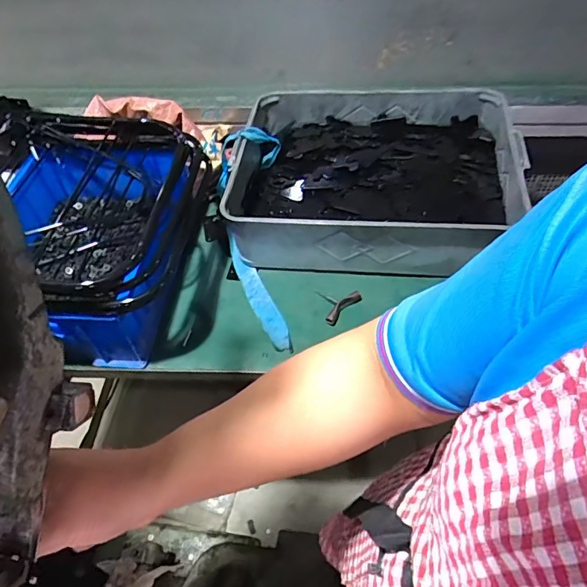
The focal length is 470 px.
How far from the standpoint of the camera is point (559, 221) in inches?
9.63

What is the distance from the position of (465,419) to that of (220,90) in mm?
950

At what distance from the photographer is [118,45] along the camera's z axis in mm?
1265

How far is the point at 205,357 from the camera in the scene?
738 mm

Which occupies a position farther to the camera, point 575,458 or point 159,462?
point 159,462

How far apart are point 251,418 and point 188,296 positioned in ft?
1.70

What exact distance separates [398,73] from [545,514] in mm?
1071

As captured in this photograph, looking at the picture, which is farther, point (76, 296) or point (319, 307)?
point (319, 307)

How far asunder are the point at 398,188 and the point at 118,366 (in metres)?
0.57

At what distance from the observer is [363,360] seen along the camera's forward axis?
378 mm

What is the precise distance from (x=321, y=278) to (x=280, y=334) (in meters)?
0.14

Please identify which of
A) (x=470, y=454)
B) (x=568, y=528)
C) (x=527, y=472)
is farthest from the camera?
(x=470, y=454)

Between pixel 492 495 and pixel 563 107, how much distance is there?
924mm

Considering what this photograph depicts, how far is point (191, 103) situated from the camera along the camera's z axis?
3.402ft

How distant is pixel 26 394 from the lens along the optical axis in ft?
0.77

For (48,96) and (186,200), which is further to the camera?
(48,96)

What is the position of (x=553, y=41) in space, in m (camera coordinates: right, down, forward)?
(0.652, -0.631, 1.174)

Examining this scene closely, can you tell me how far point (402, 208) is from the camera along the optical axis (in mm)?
829

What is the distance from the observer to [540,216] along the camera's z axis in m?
0.26

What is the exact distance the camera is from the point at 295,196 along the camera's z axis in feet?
2.95

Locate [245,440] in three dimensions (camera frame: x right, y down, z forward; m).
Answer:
(-0.035, 0.107, 0.341)

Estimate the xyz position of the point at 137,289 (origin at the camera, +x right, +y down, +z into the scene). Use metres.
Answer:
(-0.213, -0.006, 0.642)

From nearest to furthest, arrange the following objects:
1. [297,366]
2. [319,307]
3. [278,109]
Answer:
[297,366], [319,307], [278,109]
